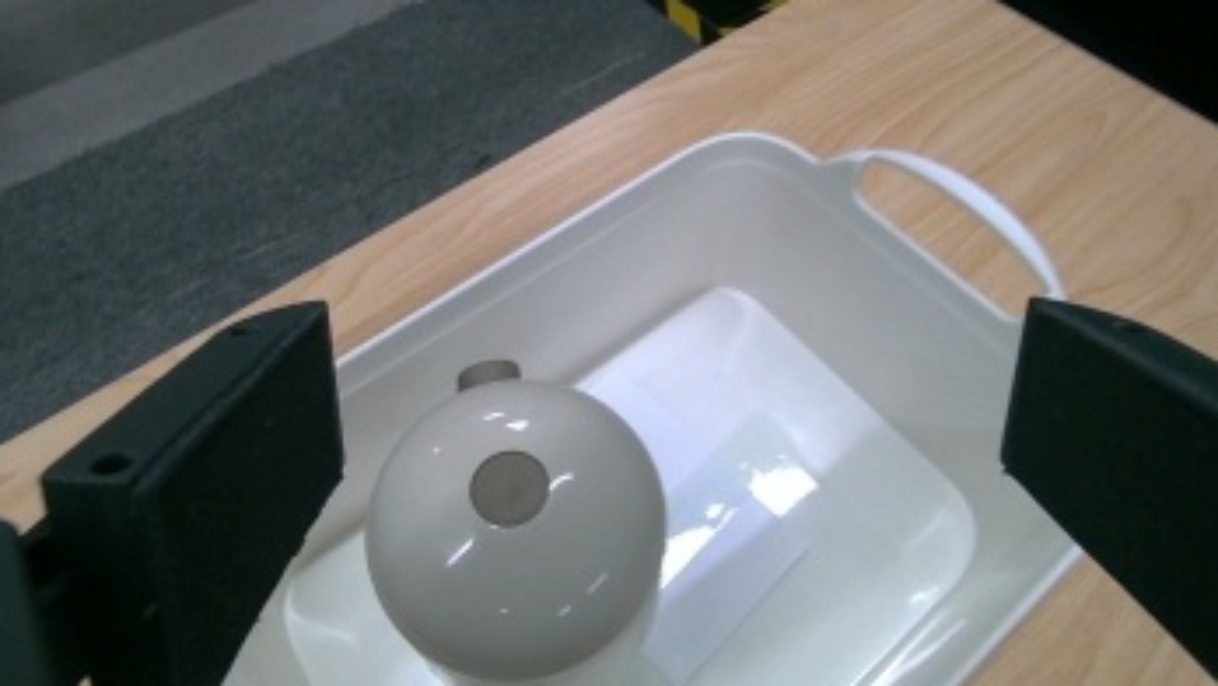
* **the jar physical width:** 5.5 centimeters
